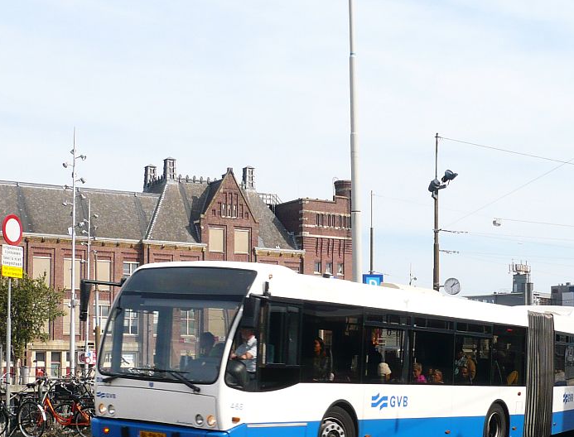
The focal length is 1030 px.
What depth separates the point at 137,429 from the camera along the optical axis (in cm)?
1261

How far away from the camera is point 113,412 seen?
1294 cm

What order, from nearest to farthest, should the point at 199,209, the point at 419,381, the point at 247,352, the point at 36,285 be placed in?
1. the point at 247,352
2. the point at 419,381
3. the point at 36,285
4. the point at 199,209

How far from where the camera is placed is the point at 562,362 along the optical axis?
2099cm

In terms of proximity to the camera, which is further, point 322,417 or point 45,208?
point 45,208

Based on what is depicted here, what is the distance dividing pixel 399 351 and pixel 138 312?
14.0 ft

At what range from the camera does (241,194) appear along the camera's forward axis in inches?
3076

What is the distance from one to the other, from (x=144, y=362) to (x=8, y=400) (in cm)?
996

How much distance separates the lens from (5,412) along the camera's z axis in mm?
21393

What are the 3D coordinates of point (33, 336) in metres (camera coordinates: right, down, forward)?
(-15.45, 7.21, 63.41)

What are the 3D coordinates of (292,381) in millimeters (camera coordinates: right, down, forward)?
(73, 2056, 12900)

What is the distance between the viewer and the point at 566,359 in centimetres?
2126

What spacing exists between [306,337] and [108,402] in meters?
2.63

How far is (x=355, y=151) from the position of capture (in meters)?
22.3

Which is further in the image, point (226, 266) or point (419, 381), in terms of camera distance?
point (419, 381)

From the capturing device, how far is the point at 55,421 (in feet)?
65.6

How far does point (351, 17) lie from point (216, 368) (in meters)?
13.1

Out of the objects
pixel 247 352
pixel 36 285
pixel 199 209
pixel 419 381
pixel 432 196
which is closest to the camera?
pixel 247 352

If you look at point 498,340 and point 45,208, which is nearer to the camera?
point 498,340

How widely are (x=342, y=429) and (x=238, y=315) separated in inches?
102

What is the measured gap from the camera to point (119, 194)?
75242 mm

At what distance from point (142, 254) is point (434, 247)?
140ft

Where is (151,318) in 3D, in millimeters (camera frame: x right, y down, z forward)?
(-1702, 1253, 12966)
